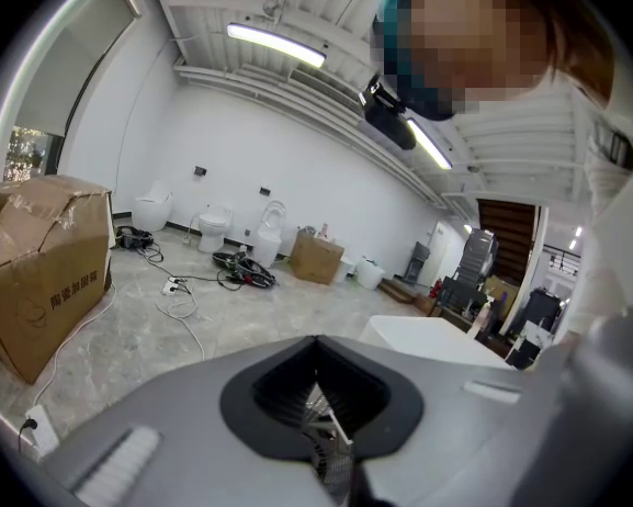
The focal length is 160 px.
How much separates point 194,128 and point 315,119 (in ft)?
6.41

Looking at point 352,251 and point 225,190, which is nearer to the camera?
point 225,190

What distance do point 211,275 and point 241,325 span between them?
0.73 metres

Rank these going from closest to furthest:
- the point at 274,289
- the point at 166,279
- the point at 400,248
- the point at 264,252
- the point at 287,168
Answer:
1. the point at 166,279
2. the point at 274,289
3. the point at 264,252
4. the point at 287,168
5. the point at 400,248

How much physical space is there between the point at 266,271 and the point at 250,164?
71.33 inches

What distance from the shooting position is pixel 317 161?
2.71m

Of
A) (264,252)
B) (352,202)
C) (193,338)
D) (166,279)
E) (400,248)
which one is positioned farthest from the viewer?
(400,248)

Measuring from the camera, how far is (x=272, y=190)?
261.7 cm

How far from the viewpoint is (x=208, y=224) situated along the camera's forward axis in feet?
5.84

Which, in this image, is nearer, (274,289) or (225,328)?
(225,328)

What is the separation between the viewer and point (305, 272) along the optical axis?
234.0 centimetres

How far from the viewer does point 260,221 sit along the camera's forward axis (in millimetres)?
2437

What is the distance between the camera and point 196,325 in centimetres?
83.3

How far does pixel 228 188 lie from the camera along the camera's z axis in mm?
2385

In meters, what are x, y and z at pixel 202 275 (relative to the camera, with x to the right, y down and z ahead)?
(-1.085, 0.210, 1.380)

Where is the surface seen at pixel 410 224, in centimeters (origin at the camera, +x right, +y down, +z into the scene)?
(235.7, -73.7, 377.2)

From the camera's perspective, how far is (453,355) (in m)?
0.67

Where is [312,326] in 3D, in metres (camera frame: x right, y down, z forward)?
(-0.037, 0.616, 1.318)

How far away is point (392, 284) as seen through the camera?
139.63 inches

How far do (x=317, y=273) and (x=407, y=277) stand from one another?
113.04 inches

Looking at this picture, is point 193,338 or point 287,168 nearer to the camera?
point 193,338

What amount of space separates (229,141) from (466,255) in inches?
184.10

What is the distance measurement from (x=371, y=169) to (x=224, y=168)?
271.6cm
